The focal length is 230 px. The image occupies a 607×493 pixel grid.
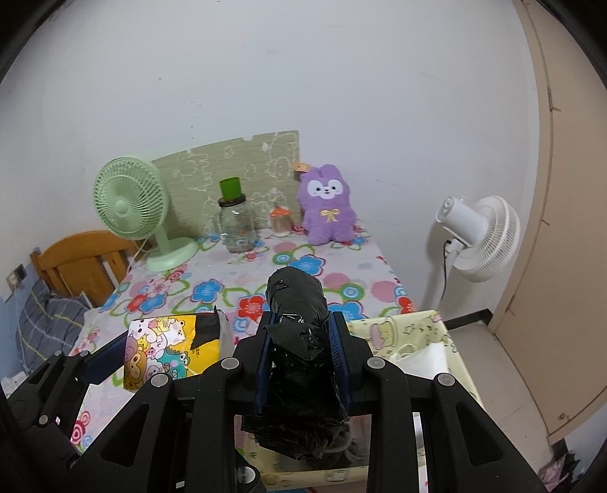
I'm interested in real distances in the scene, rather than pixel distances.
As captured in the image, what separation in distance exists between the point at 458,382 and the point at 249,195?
68.2 cm

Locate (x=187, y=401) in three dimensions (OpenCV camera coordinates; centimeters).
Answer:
(-4.0, 4.9, 6.4)

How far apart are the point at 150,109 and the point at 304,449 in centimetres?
81.4

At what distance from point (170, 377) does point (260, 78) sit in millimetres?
683

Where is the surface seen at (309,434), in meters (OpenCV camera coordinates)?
(0.004, 0.080, 0.086)

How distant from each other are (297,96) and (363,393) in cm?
66.9

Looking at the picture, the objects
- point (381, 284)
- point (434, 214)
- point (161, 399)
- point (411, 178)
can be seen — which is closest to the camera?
point (161, 399)

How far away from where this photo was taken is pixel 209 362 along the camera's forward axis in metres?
0.107

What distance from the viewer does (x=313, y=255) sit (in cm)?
54.7

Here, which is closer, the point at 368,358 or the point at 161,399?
the point at 161,399

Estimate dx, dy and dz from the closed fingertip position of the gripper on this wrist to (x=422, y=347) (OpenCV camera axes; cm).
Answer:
(14.3, 6.7, 11.0)

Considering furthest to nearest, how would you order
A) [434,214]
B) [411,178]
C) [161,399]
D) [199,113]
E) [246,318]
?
[434,214]
[411,178]
[199,113]
[246,318]
[161,399]

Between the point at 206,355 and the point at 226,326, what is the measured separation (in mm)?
25

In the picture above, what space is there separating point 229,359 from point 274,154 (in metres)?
0.627

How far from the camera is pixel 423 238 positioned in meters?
0.771

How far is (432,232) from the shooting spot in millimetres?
760

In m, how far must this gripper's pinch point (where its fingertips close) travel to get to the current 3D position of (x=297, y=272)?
0.030

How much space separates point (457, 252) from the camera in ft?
2.025

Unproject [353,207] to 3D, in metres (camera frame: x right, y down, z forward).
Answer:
(0.161, -0.164, 0.702)

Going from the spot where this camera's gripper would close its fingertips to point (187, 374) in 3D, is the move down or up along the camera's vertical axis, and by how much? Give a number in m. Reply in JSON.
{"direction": "down", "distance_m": 0.023}

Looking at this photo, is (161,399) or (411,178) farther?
(411,178)

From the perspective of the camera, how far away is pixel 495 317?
0.974 metres

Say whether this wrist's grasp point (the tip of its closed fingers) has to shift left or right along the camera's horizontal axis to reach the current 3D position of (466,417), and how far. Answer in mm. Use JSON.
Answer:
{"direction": "right", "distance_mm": 51}

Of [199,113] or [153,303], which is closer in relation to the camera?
[153,303]

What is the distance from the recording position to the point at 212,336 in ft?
0.387

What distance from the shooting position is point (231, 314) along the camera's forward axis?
0.402 meters

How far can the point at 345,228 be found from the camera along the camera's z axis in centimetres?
57.5
